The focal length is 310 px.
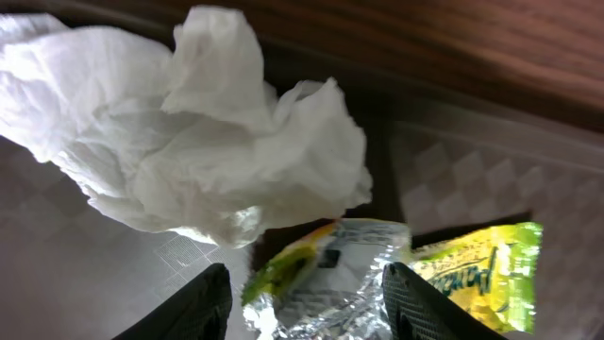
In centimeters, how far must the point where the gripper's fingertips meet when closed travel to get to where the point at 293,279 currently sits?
1.2

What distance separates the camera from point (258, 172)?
0.07m

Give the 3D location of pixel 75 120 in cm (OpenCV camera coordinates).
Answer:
(-5.6, -1.2, 7.4)

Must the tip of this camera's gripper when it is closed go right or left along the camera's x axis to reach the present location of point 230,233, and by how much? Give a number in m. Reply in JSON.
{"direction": "left", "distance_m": 0.022}

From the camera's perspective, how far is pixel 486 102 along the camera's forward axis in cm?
12.0

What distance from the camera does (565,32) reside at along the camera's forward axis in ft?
0.39

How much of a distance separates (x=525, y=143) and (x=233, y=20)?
128 millimetres

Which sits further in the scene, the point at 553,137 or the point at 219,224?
the point at 553,137

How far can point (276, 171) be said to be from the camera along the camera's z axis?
73 millimetres

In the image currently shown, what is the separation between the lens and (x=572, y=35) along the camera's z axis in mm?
120

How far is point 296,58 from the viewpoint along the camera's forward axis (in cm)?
10.0

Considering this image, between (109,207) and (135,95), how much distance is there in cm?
3.4

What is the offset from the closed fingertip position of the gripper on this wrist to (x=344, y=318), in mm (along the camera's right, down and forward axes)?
(15, 19, 14)

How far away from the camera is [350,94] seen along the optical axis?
108mm

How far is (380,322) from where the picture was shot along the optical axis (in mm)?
114

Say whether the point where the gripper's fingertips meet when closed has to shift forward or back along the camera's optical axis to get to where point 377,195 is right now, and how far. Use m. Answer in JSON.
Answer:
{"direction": "forward", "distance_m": 0.030}

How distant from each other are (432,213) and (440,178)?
17mm

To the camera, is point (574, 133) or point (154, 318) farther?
point (574, 133)

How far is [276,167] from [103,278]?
3.55 inches

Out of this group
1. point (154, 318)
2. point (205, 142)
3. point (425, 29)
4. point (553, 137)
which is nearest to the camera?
point (154, 318)

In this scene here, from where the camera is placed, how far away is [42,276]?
109 mm

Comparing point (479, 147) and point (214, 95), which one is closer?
point (214, 95)

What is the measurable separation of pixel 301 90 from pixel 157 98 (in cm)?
3.9

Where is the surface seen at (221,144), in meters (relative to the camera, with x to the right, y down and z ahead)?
(-0.023, -0.007, 0.083)

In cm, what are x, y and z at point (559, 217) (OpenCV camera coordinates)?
(12.6, 2.3, 15.0)

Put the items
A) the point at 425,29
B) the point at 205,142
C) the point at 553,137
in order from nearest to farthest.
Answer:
the point at 205,142 → the point at 425,29 → the point at 553,137
